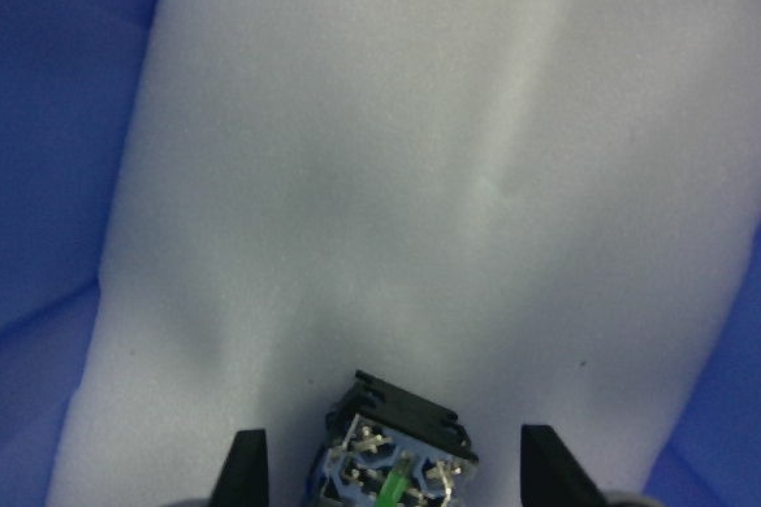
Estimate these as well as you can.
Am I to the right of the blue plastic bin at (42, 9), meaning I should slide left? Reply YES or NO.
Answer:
YES
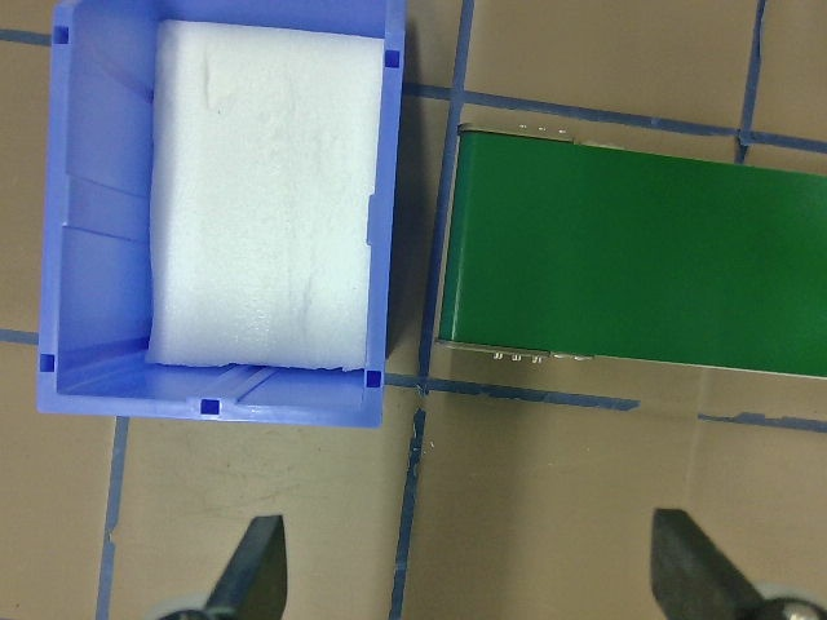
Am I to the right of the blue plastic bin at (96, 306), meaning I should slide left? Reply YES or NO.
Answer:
YES
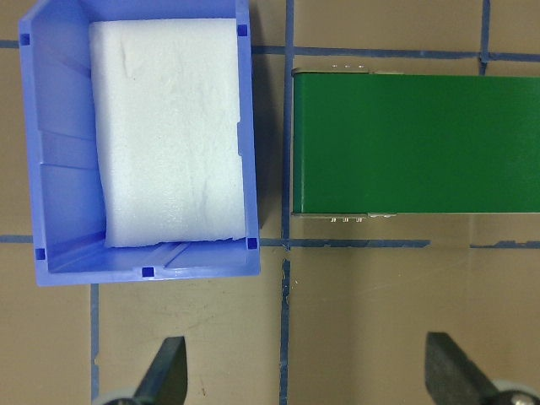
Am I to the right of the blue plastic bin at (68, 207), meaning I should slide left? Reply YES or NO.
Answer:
YES
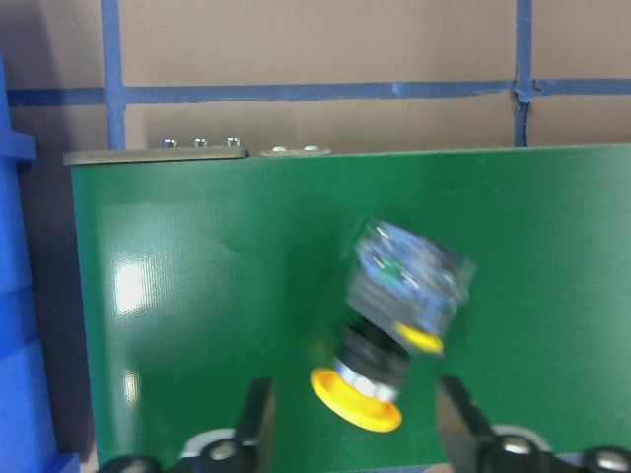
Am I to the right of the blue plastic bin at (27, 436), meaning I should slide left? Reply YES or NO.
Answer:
YES
